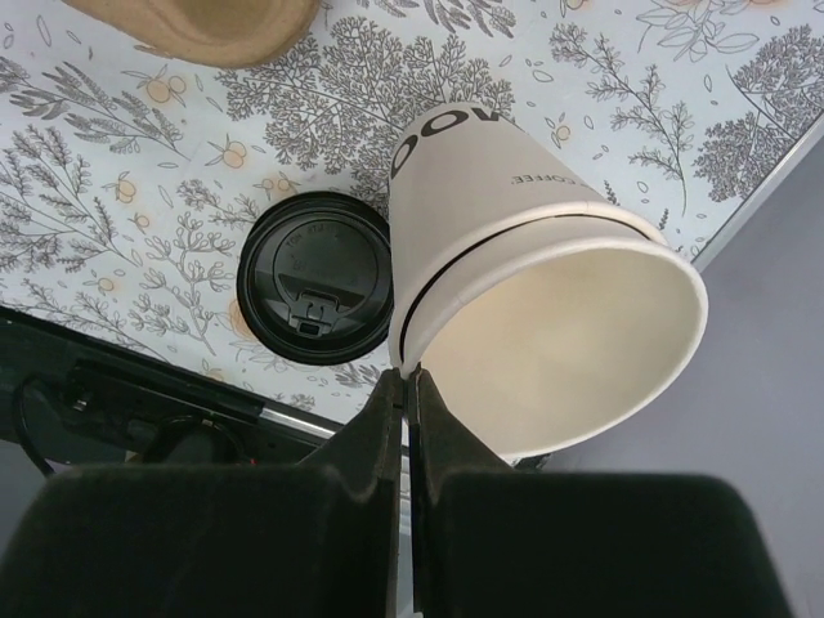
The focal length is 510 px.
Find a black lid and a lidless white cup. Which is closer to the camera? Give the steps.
Black lid: pixel (316, 264), depth ≈ 28.5 cm
Lidless white cup: pixel (550, 312), depth ≈ 19.2 cm
Compare the depths: 19.2 < 28.5
Answer: lidless white cup
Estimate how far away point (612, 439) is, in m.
0.369
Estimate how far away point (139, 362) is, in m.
0.357
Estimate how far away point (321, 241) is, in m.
0.280
